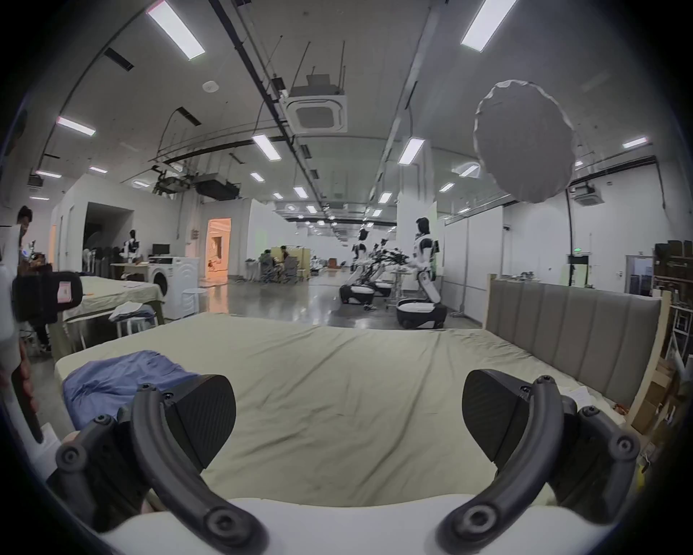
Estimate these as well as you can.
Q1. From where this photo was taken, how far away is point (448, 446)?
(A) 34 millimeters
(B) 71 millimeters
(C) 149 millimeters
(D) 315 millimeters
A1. (D)

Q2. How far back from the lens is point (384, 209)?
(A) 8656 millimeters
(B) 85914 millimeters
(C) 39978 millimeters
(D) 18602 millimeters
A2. (A)

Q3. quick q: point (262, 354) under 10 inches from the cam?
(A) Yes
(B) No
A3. (B)

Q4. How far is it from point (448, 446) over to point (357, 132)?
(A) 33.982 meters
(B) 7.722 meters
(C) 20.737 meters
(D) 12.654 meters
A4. (B)

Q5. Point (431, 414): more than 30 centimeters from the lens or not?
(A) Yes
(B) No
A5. (A)

